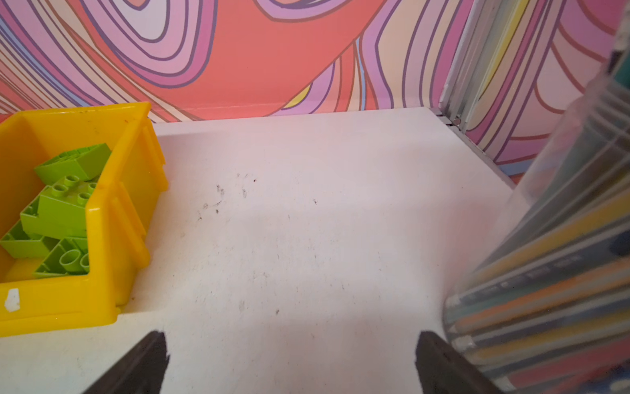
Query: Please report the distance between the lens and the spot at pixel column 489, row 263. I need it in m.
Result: 0.156 m
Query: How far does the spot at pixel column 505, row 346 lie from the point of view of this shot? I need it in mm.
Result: 145 mm
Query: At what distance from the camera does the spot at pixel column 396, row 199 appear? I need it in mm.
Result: 287 mm
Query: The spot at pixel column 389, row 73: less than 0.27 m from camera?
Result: no
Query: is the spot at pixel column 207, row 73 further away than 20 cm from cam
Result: yes
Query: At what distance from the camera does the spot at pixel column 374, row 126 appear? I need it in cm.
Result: 39.9 cm
